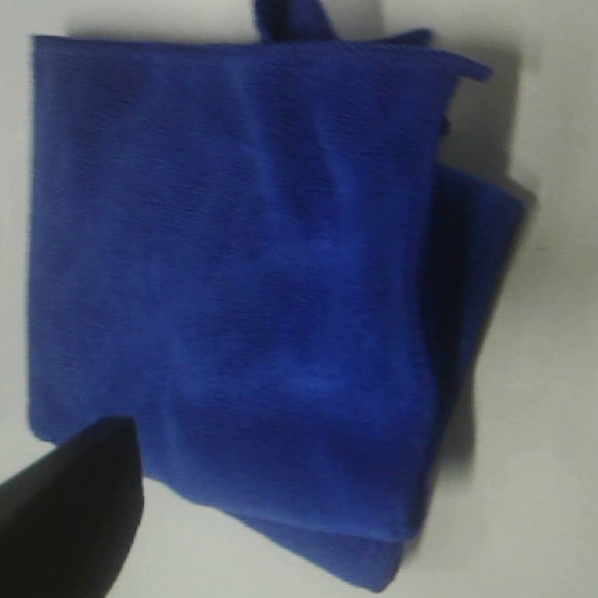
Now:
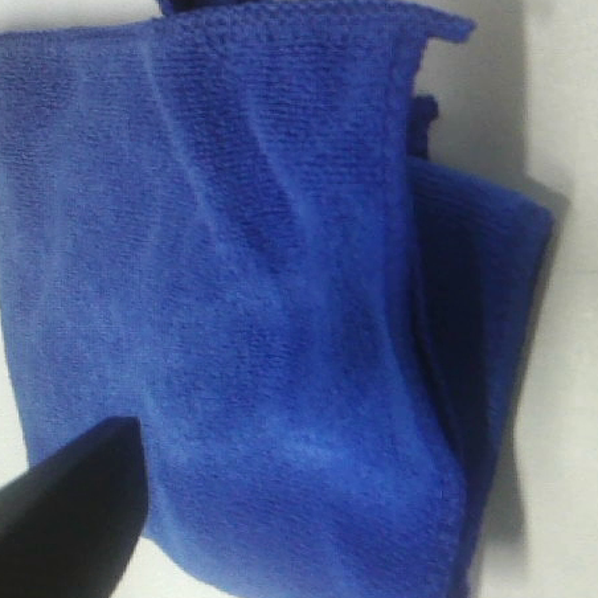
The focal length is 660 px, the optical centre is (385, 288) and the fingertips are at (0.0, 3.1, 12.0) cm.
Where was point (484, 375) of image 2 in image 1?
[461, 319]
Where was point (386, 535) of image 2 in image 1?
[370, 443]
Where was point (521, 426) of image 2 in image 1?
[481, 363]
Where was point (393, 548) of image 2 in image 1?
[376, 452]
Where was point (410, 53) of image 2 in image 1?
[448, 85]
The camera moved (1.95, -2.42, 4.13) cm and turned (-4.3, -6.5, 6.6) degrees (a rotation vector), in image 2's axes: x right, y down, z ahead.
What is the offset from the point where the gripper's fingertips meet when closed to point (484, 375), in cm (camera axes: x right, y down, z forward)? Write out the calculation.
Same point in image 1: (461, 319)
Lens distortion: small
Corrected for the turn = (461, 319) rotated by (4.3, 6.5, -6.6) degrees = (538, 256)
Disparity in y = 256 − 375 = -119 px
Pixels from centre = 256 − 288 = -32 px
Depth = (focal length × move down − pixels from centre × move ahead) ÷ disparity = (660 × (-2.42) − (-32) × 4.13) ÷ (-119) = (-1597.2 − (-132.16)) ÷ (-119) = -1465.04 ÷ (-119) = 12.3 cm
Right of the camera = (x − centre x) × depth ÷ focal length = (484 − 385) × 12.3 ÷ 660 = 1.8 cm
Down from the camera = (y − centre y) × depth ÷ focal length = (375 − 288) × 12.3 ÷ 660 = 1.6 cm
Offset = (right, down, depth) − fingertips = (1.8, 1.6, 12.3) − (0.0, 3.1, 12.0) = (1.8, -1.5, 0.3) cm
Between the fingers? maybe
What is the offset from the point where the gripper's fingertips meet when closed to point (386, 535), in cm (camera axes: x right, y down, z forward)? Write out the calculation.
Same point in image 1: (370, 443)
Lens distortion: small
Corrected for the turn = (370, 443) rotated by (4.3, 6.5, -6.6) degrees = (460, 389)
Disparity in y = 389 − 535 = -146 px
Pixels from centre = 389 − 288 = 101 px
Depth = (focal length × move down − pixels from centre × move ahead) ÷ disparity = (660 × (-2.42) − 101 × 4.13) ÷ (-146) = (-1597.2 − 417.13) ÷ (-146) = -2014.33 ÷ (-146) = 13.8 cm
Right of the camera = (x − centre x) × depth ÷ focal length = (386 − 385) × 13.8 ÷ 660 = 0.0 cm
Down from the camera = (y − centre y) × depth ÷ focal length = (535 − 288) × 13.8 ÷ 660 = 5.2 cm
Offset = (right, down, depth) − fingertips = (0.0, 5.2, 13.8) − (0.0, 3.1, 12.0) = (0.0, 2.1, 1.8) cm
Between the fingers? no
